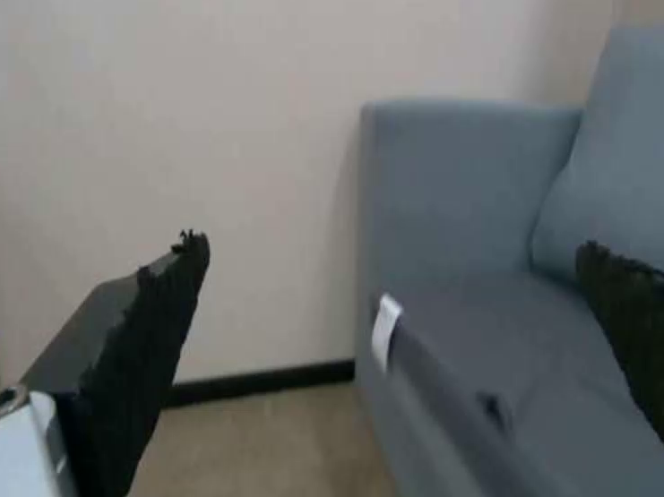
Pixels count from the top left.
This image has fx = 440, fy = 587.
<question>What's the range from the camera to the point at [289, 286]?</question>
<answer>Roughly 43.8 inches from the viewpoint.</answer>
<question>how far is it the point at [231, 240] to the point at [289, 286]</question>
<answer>roughly 6.6 inches</answer>
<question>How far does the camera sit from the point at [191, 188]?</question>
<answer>Close to 40.1 inches.</answer>
